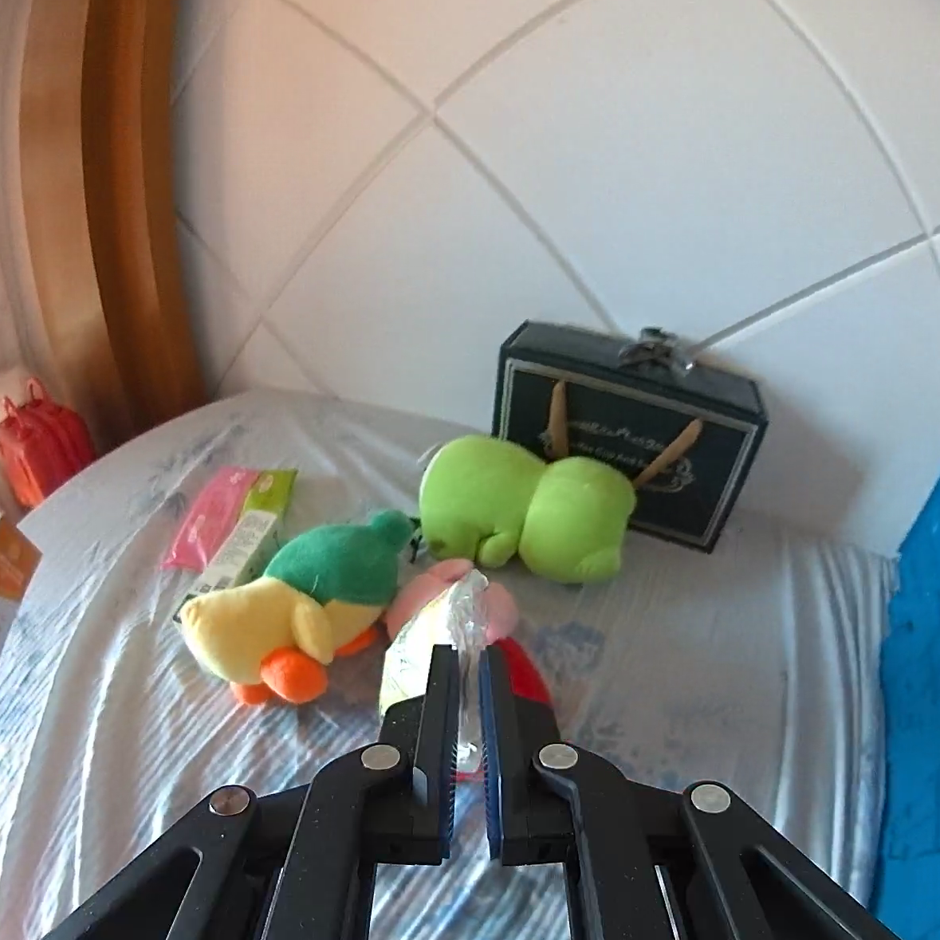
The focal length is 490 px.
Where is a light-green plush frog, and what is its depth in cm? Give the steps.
Position in the image: (525, 509)
Opposite edges: (421, 489), (625, 529)
Span in pixels = sqrt((625 - 421)^2 + (529 - 489)^2) = 208 px
Physical span: about 19.5 cm
Distance from the camera = focal length * physical span / span in pixels = 490 * 19.5 / 208 = 45.9 cm
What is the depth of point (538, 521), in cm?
43.9
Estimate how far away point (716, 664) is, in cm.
40.4
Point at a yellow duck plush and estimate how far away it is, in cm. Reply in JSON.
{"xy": [286, 608], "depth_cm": 31.6}
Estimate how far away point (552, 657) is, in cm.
40.8
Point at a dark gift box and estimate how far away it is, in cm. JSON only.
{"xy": [629, 441], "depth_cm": 47.7}
